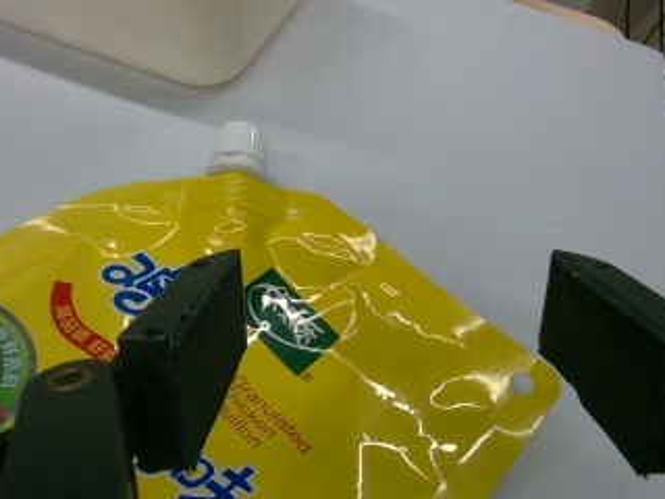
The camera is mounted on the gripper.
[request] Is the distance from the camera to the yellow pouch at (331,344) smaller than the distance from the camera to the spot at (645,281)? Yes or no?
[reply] Yes.
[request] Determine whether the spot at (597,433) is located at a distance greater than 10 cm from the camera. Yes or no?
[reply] Yes.
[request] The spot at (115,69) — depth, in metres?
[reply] 0.21 m or so.
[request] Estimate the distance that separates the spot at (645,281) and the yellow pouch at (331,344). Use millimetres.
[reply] ~138 mm
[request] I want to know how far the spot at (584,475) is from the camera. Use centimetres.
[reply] Roughly 13 cm.
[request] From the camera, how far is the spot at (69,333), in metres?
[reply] Maybe 0.13 m.
